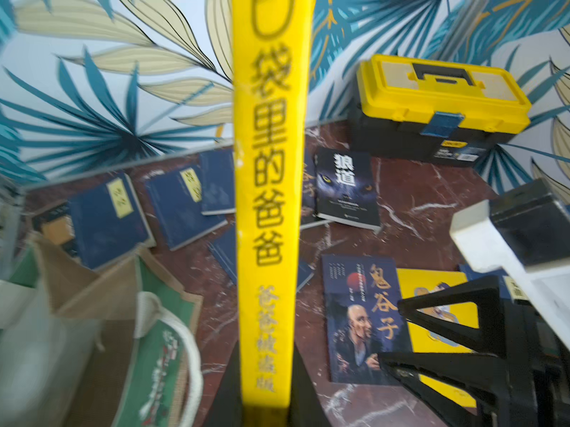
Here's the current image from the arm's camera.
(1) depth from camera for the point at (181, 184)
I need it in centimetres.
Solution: Its depth is about 55.0 cm.
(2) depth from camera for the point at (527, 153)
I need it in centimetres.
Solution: Its depth is about 64.7 cm.
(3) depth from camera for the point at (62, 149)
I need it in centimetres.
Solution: Its depth is about 50.2 cm.
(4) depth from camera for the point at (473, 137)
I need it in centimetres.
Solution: Its depth is about 60.8 cm.
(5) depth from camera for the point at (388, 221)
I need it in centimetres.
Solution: Its depth is about 58.9 cm.
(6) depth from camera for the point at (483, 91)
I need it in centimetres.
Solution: Its depth is about 57.1 cm.
